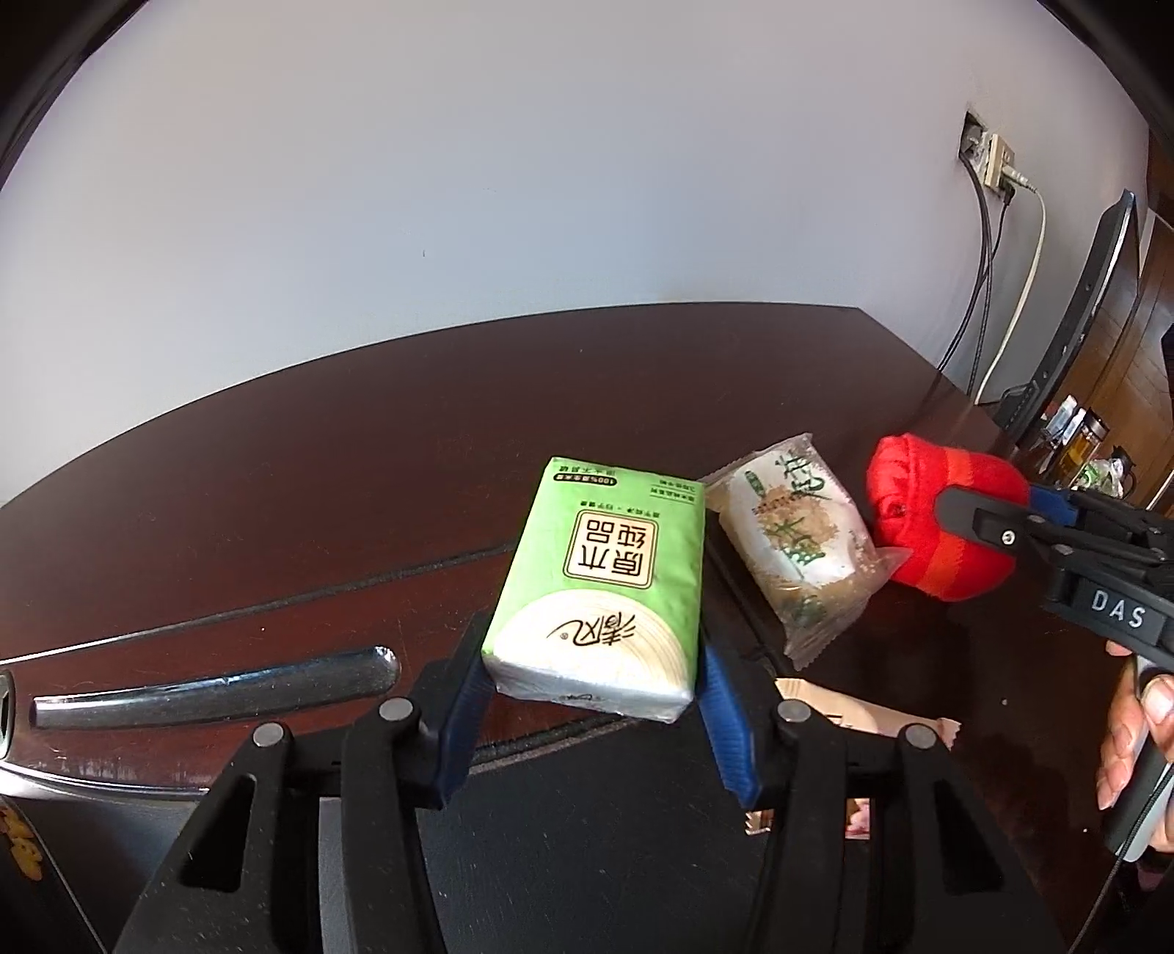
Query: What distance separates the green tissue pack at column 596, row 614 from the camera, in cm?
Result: About 10.2 centimeters.
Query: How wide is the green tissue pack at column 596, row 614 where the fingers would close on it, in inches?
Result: 1.9 inches
